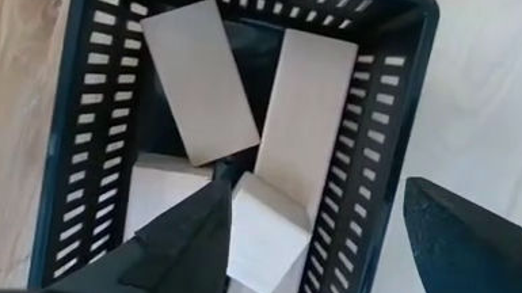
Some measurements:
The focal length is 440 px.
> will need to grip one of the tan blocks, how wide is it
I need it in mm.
30
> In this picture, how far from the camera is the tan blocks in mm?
179
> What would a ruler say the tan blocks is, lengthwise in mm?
60
